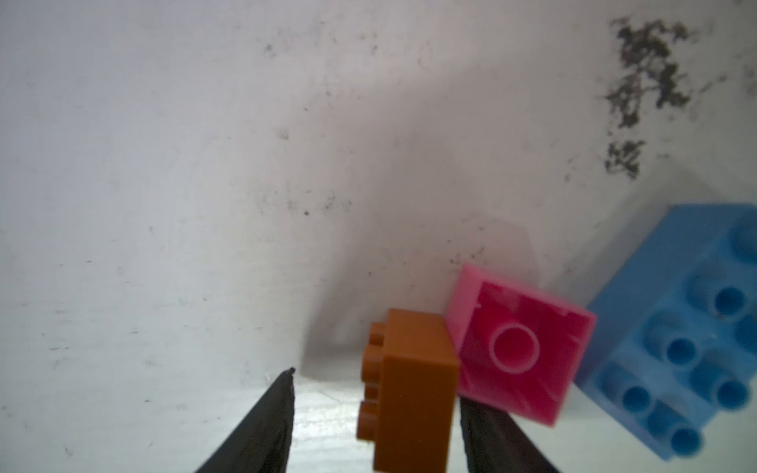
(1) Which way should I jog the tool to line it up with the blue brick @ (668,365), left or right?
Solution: right
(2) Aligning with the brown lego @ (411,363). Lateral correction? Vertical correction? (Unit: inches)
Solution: right by 0.4 / up by 1.2
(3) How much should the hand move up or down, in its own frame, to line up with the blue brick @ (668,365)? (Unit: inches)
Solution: up by 1.1
